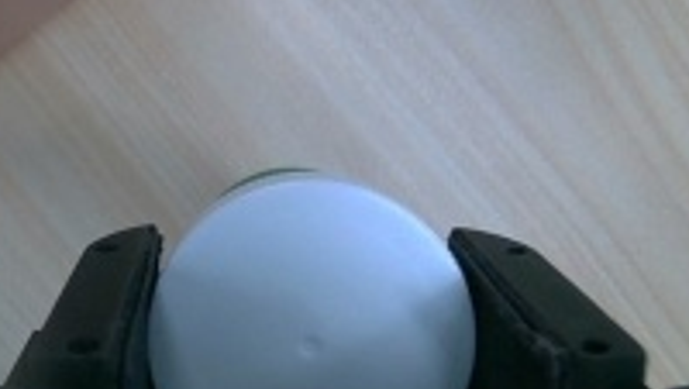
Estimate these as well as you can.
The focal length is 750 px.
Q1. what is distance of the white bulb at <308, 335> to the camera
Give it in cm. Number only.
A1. 8.6

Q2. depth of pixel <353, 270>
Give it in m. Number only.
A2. 0.087

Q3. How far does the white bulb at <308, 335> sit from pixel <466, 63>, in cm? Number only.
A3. 13.8

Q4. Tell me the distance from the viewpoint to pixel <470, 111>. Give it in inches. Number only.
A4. 8.3

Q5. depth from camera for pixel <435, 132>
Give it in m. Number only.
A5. 0.210

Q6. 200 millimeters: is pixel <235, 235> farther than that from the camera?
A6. no

